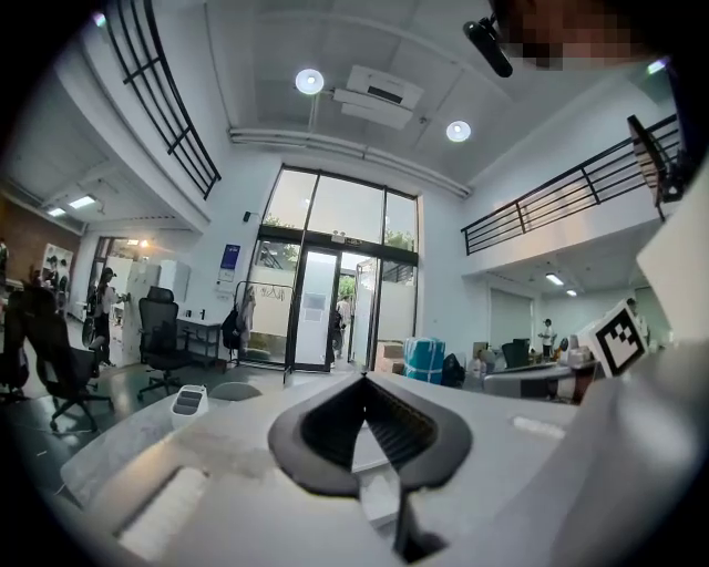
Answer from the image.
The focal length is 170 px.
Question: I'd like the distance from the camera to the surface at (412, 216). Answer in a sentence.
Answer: The z-distance from the camera to the surface at (412, 216) is 3.65 metres.

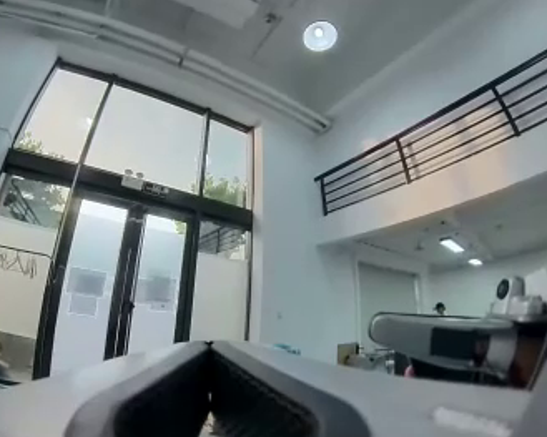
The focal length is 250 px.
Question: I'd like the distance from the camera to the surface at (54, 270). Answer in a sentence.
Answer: The z-distance from the camera to the surface at (54, 270) is 1.82 metres.

